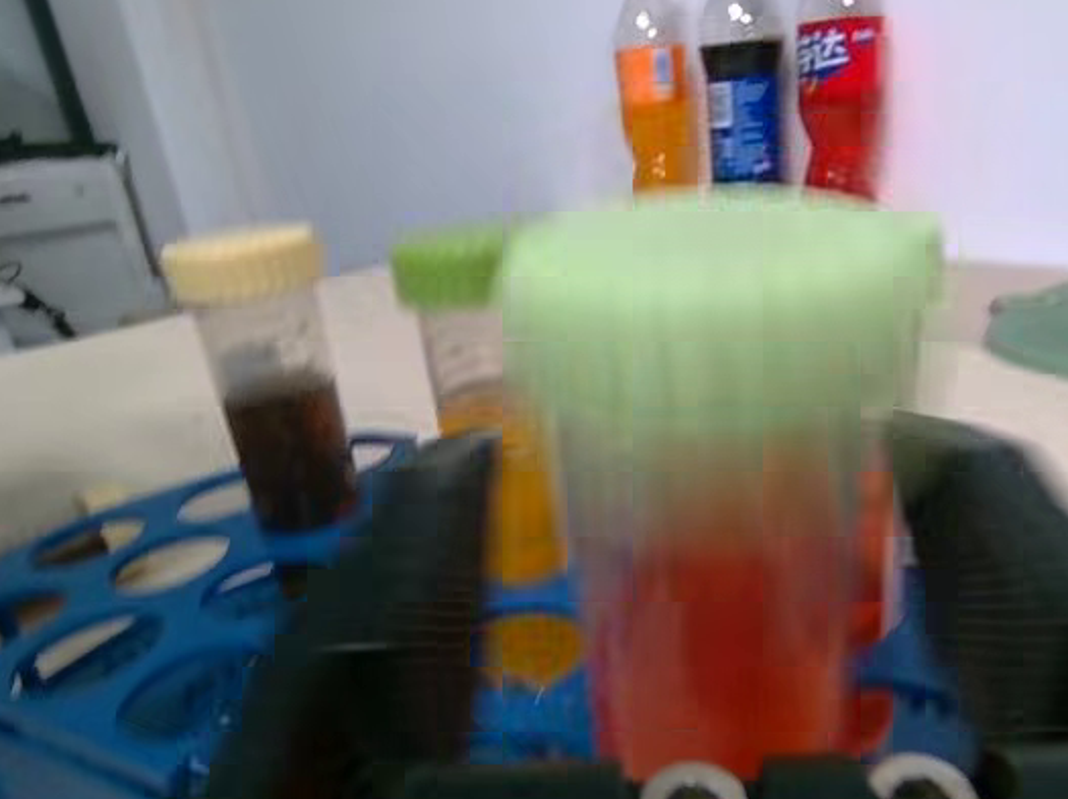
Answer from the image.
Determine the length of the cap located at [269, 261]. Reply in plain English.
Taking its longest dimension, the cap located at [269, 261] measures about 1.4 inches.
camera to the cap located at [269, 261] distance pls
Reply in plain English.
The camera sees the cap located at [269, 261] at a depth of 7.2 inches.
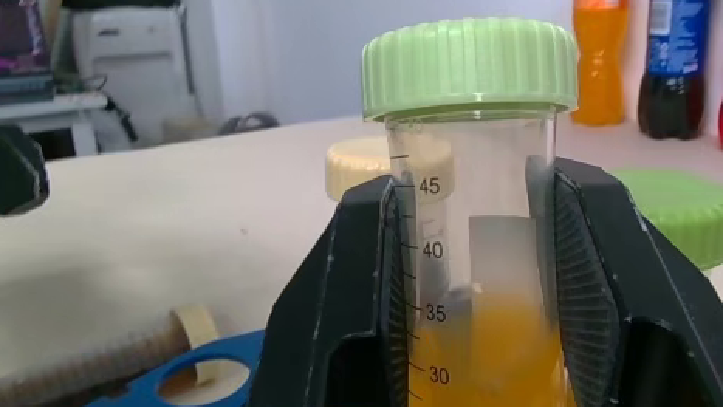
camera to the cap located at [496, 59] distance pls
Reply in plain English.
The camera sees the cap located at [496, 59] at a depth of 3.4 inches.
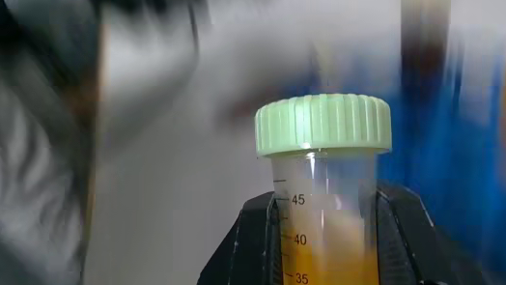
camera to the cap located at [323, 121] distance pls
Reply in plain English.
The camera sees the cap located at [323, 121] at a depth of 3.3 inches.
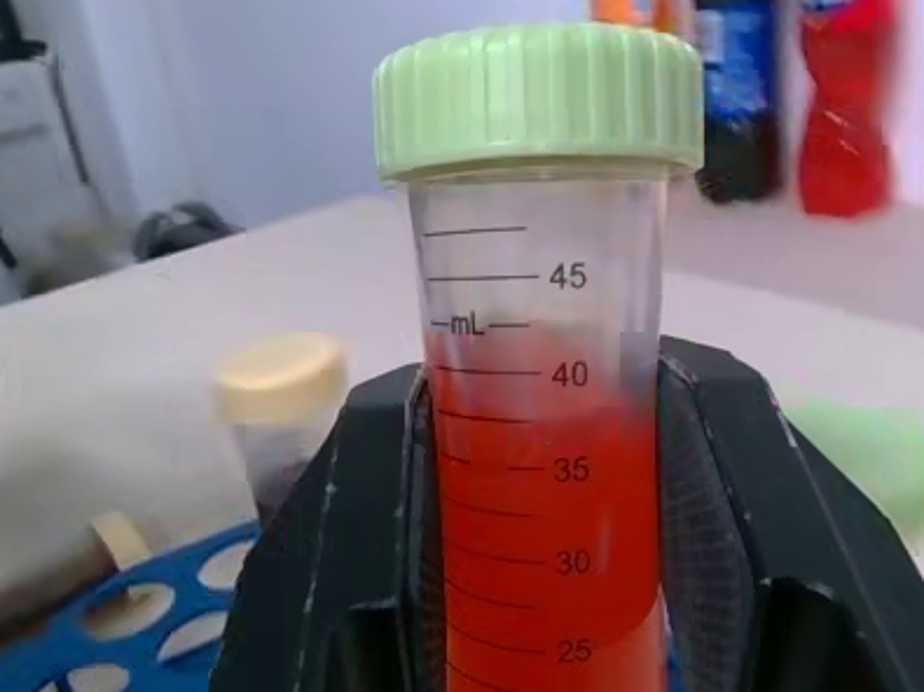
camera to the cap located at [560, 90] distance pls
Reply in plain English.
The camera sees the cap located at [560, 90] at a depth of 3.1 inches.
